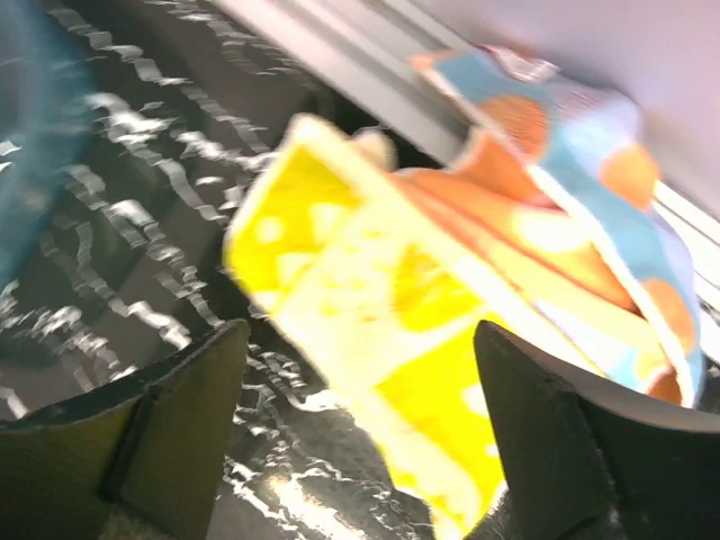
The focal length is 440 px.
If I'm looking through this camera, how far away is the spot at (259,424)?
Approx. 31.9 centimeters
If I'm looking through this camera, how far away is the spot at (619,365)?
Approx. 23.5 centimeters
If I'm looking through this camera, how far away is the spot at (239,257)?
Approx. 25.6 centimeters
